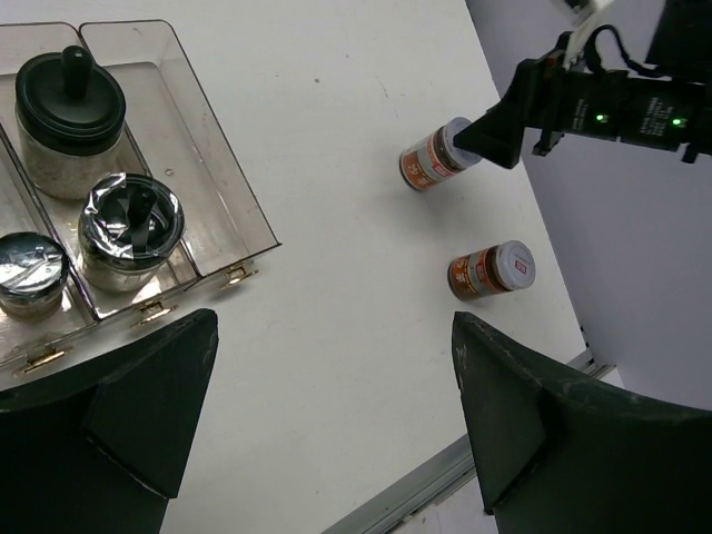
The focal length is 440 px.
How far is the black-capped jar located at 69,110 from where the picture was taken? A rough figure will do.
I'd say 27 centimetres.
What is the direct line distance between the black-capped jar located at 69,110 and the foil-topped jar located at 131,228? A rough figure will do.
Approximately 8 centimetres.
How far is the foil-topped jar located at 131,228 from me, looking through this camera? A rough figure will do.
Estimated at 28 centimetres.
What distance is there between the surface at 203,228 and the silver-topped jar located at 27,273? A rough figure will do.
About 19 centimetres, straight-line.
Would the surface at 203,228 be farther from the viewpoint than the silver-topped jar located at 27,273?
yes
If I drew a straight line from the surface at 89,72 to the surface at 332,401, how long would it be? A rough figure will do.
Close to 35 centimetres.
